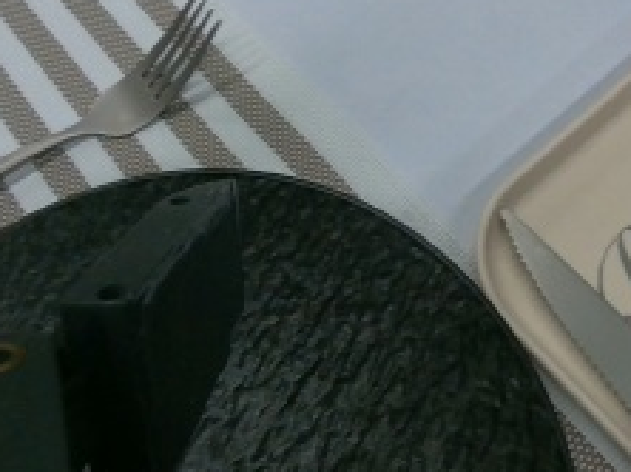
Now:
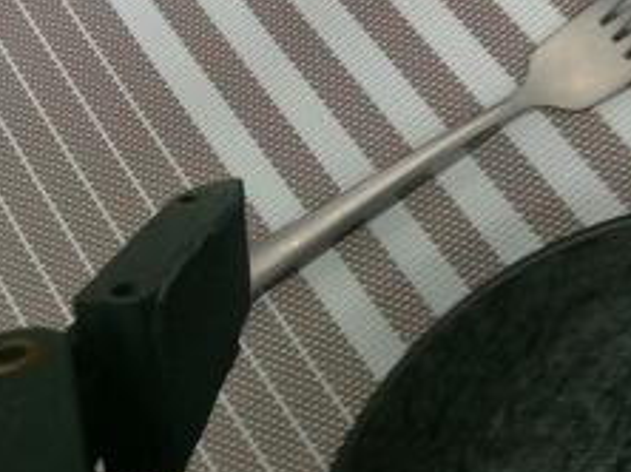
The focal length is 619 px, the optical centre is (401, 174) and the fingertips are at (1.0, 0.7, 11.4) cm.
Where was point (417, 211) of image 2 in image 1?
out of view
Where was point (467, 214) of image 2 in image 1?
[27, 213]
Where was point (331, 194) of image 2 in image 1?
out of view
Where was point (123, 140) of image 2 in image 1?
out of view
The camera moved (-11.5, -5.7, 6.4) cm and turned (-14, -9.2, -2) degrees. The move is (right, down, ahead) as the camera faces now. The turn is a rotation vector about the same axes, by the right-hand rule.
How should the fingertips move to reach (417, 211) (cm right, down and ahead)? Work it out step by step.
Same point in image 1: out of view, so can't triangulate
Estimated depth ≈ 17.4 cm
Right of the camera = (x - centre x) * depth / focal length = (417 - 401) * 17.4 / 619 = 0.4 cm
Down from the camera = (y - centre y) * depth / focal length = (211 - 174) * 17.4 / 619 = 1.0 cm
Offset = (right, down, depth) - fingertips = (0.4, 1.0, 17.4) - (1.0, 0.7, 11.4) = (-0.6, 0.3, 6.0) cm
Would the fingertips close on that exact spot? no
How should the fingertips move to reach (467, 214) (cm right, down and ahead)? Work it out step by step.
Same point in image 1: (27, 213)
Lens distortion: small
With the camera's turn undone = (27, 213) rotated by (14, 9.2, 2) degrees = (149, 52)
Shift in x = 149 - 467 = -318 px
Pixels from centre = 149 - 401 = -252 px
Depth = (focal length * move right - pixels from centre * move ahead) / shift = (619 * (-11.5) - (-252) * 6.4) / (-318) = (-7118.5 - (-1612.8)) / (-318) = -5505.7 / (-318) = 17.3 cm
Right of the camera = (x - centre x) * depth / focal length = (467 - 401) * 17.3 / 619 = 1.8 cm
Down from the camera = (y - centre y) * depth / focal length = (214 - 174) * 17.3 / 619 = 1.1 cm
Offset = (right, down, depth) - fingertips = (1.8, 1.1, 17.3) - (1.0, 0.7, 11.4) = (0.8, 0.4, 5.9) cm
Would the fingertips close on that exact spot? no
